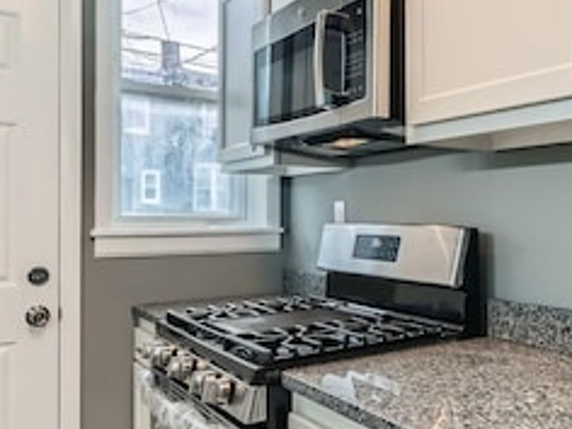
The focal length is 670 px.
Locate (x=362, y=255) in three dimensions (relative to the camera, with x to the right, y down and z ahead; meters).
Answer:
(0.25, 0.13, 2.11)

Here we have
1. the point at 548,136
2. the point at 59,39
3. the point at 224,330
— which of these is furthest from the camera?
the point at 59,39

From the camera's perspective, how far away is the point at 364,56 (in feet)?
5.24

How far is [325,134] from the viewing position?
1.86 m

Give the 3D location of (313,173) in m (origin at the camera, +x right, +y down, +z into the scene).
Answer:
(0.13, -0.16, 2.70)

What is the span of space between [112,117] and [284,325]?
122 centimetres

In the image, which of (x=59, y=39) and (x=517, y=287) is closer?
(x=517, y=287)

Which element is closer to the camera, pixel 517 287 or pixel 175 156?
pixel 517 287

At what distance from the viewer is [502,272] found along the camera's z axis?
1714 mm

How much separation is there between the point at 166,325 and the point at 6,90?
1033 millimetres

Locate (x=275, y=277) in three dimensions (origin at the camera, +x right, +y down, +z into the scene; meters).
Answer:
(-0.02, 0.27, 2.93)

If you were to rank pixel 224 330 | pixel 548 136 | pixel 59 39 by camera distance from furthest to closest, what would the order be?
pixel 59 39
pixel 224 330
pixel 548 136

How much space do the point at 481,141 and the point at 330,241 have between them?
2.62 ft

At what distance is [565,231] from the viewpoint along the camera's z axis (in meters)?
1.52

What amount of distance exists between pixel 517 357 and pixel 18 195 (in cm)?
181

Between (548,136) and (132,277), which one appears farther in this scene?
(132,277)

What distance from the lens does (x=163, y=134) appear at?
284 cm

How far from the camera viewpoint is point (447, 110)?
1.44m

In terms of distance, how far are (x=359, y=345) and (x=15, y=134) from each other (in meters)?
1.56

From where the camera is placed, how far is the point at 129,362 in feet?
8.80

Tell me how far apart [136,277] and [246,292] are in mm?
431

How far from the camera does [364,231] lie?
212cm

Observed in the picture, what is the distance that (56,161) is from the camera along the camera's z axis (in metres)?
2.59
